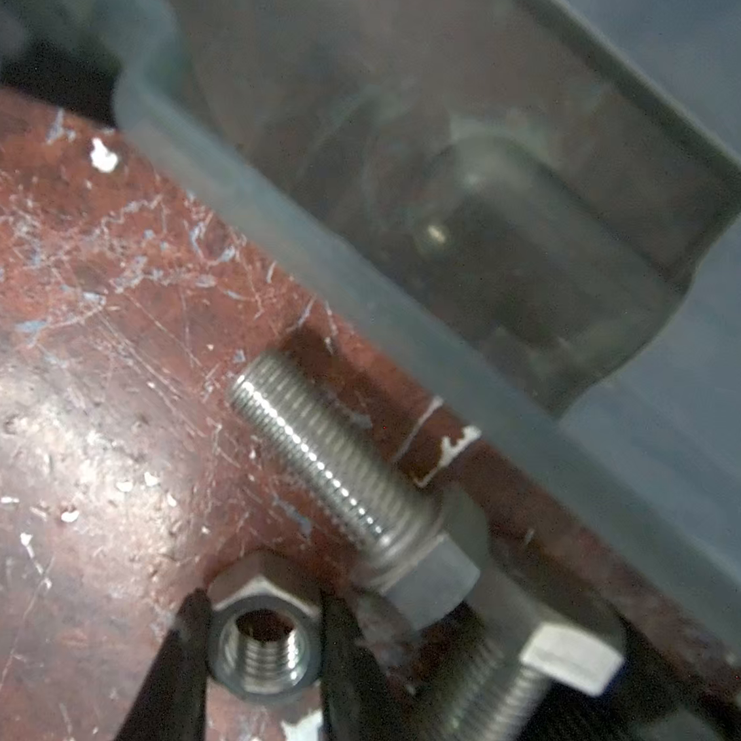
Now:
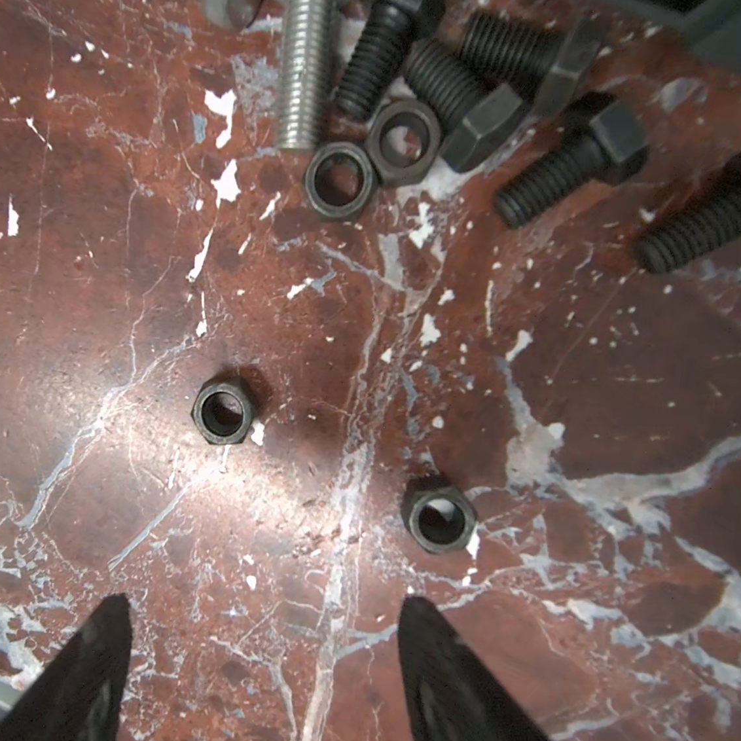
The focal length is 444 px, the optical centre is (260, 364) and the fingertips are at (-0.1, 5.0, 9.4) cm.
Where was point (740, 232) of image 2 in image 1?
out of view
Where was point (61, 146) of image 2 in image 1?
[65, 590]
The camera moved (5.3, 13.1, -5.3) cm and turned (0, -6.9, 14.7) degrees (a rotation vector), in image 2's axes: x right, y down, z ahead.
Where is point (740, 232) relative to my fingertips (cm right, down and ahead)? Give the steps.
In image 1: out of view, so can't triangulate
Depth by eye ≈ 11.8 cm
Right of the camera ≈ 12.8 cm
Down from the camera ≈ -3.3 cm
From the fingertips = (right, down, depth) − fingertips = (12.8, -3.3, 11.8) − (-0.1, 5.0, 9.4) = (12.9, -8.3, 2.4) cm
Between the fingers? no
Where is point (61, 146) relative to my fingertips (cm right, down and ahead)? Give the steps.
In image 1: (65, 590)
Lens distortion: small
Without the rotation = (65, 590) rotated by (0, 6.9, -14.7) degrees = (186, 616)
Parallax in y = 616 − 146 = 470 px
Pixels from centre = 616 − 364 = 252 px
Depth = (focal length × move down − pixels from centre × move ahead) / parallax = (444 × 13.1 − 252 × (-5.3)) / 470 = (5816.4 − (-1335.6)) / 470 = 7152 / 470 = 15.2 cm
Right of the camera ≈ -6.8 cm
Down from the camera ≈ -7.0 cm
From the fingertips = (right, down, depth) − fingertips = (-6.8, -7.0, 15.2) − (-0.1, 5.0, 9.4) = (-6.7, -12.0, 5.8) cm
Between the fingers? no
